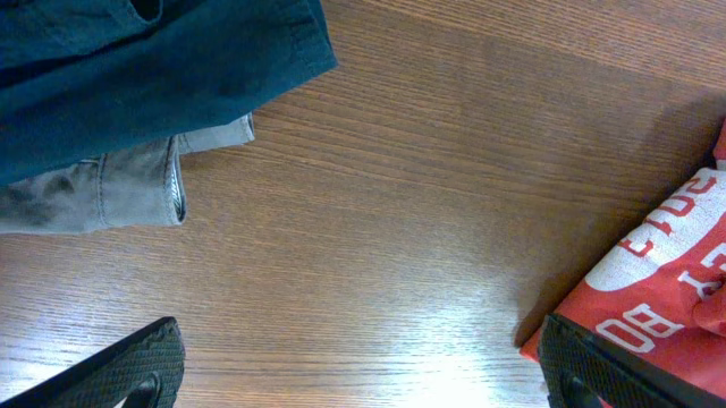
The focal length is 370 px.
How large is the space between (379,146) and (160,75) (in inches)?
5.26

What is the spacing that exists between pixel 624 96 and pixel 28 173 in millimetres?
361

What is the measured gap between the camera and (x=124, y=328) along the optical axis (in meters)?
0.25

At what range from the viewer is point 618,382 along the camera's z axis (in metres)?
0.07

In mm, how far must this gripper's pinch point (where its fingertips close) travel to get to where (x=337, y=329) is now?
192

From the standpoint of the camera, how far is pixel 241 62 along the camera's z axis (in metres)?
0.15

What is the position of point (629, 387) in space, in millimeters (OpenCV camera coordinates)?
(47, 32, 64)

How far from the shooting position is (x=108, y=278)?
0.787 feet

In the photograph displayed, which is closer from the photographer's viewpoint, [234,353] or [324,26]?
[324,26]

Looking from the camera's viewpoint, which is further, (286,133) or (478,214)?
(478,214)

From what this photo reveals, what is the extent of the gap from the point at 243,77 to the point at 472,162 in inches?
6.58

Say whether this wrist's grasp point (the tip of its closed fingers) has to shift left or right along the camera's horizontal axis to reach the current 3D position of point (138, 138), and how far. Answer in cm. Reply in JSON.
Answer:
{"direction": "left", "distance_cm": 9.6}

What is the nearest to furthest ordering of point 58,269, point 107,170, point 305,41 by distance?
point 305,41 < point 107,170 < point 58,269

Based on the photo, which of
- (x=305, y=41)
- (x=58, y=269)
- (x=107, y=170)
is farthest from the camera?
(x=58, y=269)

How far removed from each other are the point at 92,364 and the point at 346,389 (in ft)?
0.84

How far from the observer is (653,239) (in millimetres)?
274

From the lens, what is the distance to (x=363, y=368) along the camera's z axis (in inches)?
11.43

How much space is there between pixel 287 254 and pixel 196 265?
6.1cm

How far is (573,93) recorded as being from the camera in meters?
0.26

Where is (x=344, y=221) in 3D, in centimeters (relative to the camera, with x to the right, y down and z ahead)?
(-1.4, 1.2, 25.6)

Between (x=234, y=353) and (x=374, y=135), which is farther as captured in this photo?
(x=234, y=353)

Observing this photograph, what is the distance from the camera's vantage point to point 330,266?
0.26 meters

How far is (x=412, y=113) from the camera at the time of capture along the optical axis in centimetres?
24.4

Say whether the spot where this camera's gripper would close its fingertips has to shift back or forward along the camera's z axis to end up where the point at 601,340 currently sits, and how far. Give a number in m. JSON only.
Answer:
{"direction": "back", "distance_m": 0.019}

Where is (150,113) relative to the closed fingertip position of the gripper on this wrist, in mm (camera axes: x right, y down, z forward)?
(-90, -72, 60)

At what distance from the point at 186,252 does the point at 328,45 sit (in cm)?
16.9

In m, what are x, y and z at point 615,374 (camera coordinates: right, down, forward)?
(0.047, 0.032, 0.068)
